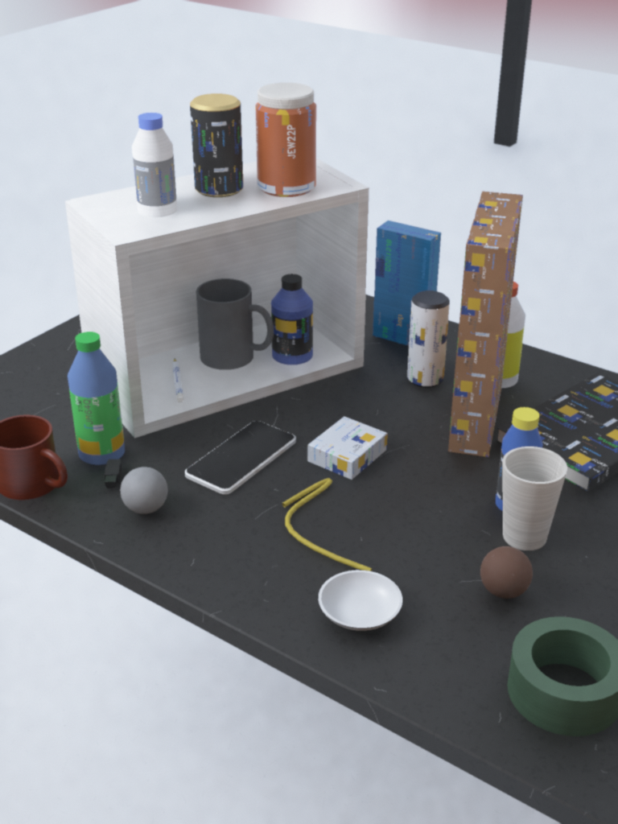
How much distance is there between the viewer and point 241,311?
154.5 centimetres

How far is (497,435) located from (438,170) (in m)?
3.056

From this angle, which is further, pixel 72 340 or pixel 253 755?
pixel 253 755

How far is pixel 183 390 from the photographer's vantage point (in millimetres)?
1537

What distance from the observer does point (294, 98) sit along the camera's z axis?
1377mm

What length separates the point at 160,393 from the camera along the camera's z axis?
60.22 inches

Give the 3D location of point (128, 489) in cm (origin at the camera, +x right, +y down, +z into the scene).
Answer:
(-21.6, 9.3, 129.6)

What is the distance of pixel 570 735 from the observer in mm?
1038

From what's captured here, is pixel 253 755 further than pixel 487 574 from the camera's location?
Yes

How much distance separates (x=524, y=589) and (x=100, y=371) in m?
0.577

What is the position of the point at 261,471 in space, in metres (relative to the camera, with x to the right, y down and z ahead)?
(-0.061, 0.077, 1.400)

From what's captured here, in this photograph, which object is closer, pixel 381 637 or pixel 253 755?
pixel 381 637

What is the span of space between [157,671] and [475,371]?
101.8 centimetres

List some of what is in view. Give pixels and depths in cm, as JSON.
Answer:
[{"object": "box", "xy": [484, 321], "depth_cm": 132.5}]

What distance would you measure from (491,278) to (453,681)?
47.9 cm

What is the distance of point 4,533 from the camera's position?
2.415 m

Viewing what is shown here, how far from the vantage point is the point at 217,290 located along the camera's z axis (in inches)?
62.97

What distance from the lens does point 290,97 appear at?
137.6 cm
